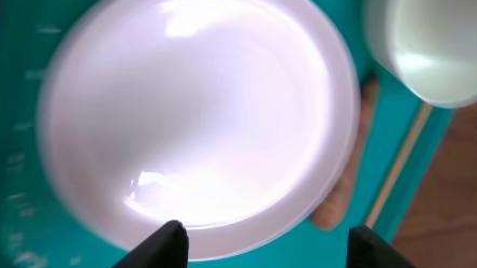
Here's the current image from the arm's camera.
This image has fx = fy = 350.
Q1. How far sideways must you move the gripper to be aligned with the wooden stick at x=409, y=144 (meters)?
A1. Approximately 0.119 meters to the right.

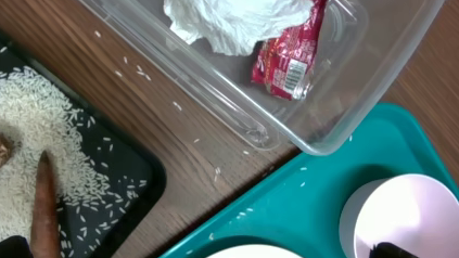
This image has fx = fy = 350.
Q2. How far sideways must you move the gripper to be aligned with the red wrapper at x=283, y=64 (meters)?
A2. Approximately 0.077 meters to the right.

